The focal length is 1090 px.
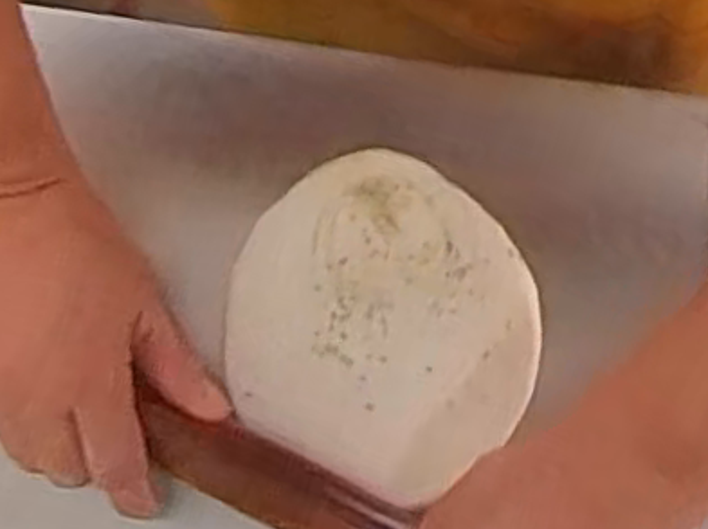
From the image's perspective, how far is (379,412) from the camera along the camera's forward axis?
485 millimetres

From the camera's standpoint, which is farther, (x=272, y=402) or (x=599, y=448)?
(x=272, y=402)

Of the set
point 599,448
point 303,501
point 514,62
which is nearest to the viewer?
point 599,448

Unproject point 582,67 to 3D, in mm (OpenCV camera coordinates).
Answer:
(128, -111, 614)

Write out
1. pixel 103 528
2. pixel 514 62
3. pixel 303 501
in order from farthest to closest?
pixel 514 62 → pixel 103 528 → pixel 303 501

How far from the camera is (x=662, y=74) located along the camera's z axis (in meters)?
0.587

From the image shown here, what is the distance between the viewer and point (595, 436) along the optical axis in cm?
39.7

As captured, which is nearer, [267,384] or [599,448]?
[599,448]

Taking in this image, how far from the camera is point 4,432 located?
441 mm

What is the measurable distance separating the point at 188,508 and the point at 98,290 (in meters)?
0.114

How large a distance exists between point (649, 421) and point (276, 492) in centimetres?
15.0

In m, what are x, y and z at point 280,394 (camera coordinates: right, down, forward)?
(-0.033, 0.057, 0.484)

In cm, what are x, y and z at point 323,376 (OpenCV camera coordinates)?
(-1.4, 5.0, 48.7)

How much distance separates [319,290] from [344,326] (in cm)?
2.0

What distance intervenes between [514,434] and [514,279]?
0.068 metres

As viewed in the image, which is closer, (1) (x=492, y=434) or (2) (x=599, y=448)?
(2) (x=599, y=448)

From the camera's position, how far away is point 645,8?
529 millimetres

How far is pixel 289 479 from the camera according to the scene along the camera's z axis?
1.465 feet

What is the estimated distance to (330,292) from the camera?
493mm

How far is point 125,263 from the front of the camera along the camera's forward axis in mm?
442

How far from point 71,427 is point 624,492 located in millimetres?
210

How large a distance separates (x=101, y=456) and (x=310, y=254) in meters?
0.129

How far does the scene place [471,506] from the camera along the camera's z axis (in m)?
0.420
